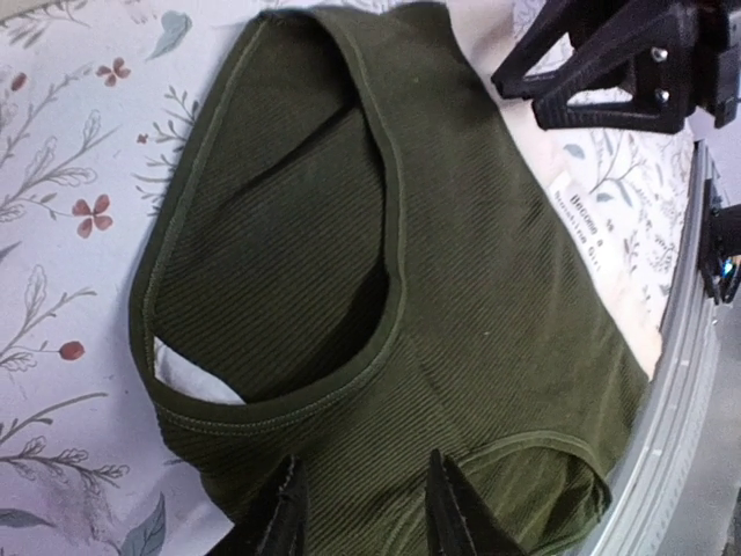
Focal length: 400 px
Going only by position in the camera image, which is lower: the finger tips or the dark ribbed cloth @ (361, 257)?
The finger tips.
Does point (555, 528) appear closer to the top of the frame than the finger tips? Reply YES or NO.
NO.
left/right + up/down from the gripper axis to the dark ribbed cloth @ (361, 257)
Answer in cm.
0.3 cm to the left and 3.2 cm up.
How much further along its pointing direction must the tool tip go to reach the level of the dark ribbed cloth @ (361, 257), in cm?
Approximately 6.5 cm.
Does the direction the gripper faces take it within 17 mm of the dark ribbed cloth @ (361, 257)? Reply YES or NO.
NO
